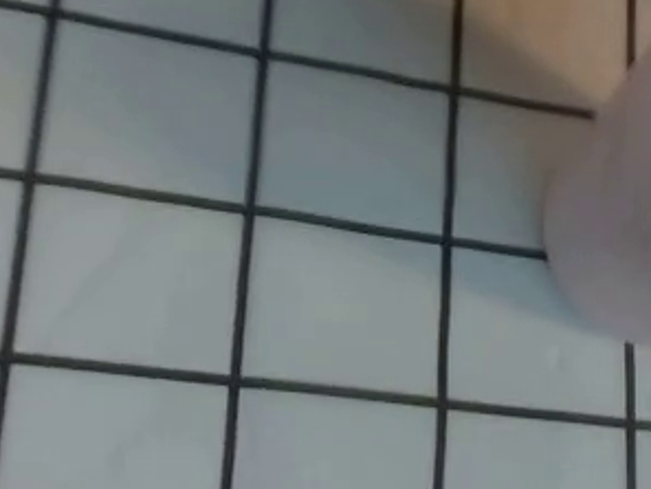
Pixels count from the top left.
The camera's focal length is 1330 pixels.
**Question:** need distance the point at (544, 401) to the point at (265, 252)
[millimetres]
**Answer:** About 80 mm, straight-line.

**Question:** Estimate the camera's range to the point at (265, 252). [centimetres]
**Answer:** It's 32.8 cm away.

